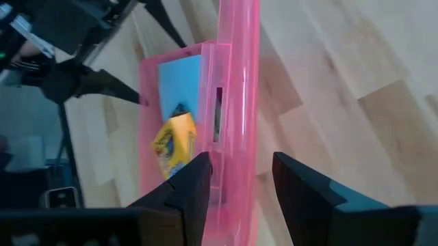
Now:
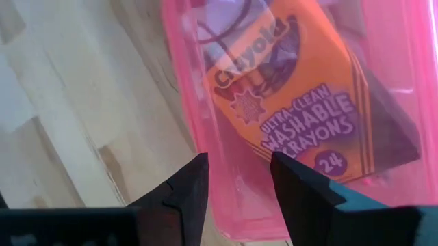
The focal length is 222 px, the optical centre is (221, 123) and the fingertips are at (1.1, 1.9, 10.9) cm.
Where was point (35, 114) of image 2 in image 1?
[113, 176]
